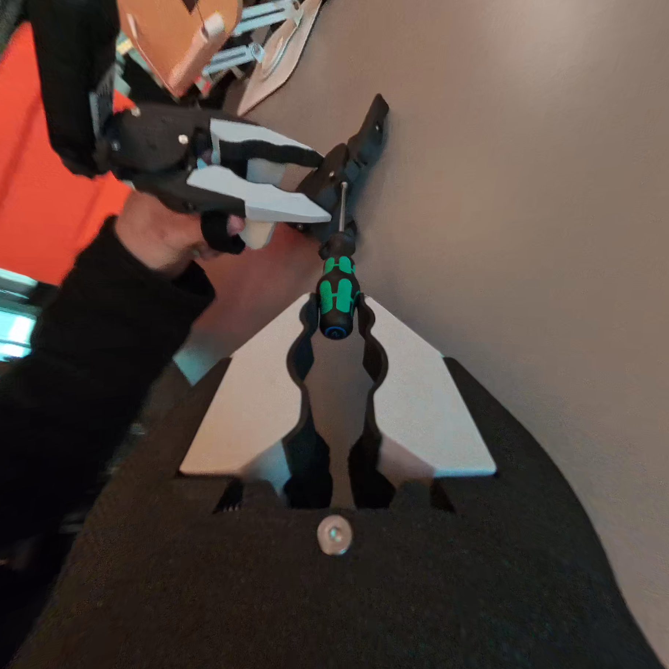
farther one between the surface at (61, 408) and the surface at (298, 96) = surface at (298, 96)
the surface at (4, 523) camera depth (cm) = 27.1
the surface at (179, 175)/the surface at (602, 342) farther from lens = surface at (179, 175)
